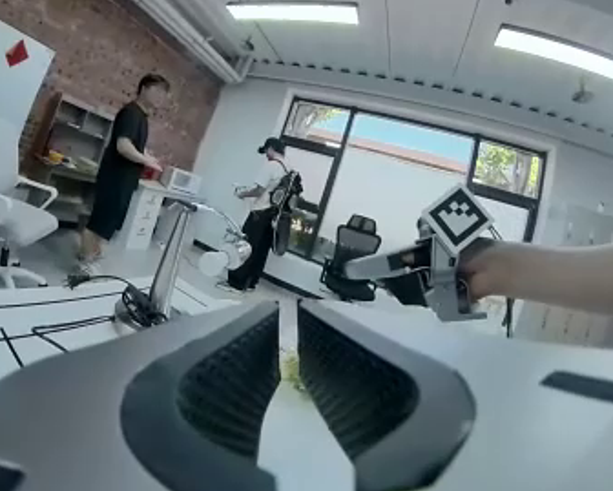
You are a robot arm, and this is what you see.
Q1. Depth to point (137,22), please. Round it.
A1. 2.0m

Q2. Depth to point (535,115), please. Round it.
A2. 2.4m

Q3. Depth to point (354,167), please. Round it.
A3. 3.4m

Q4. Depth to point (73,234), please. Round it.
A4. 2.4m

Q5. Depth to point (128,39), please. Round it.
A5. 2.0m

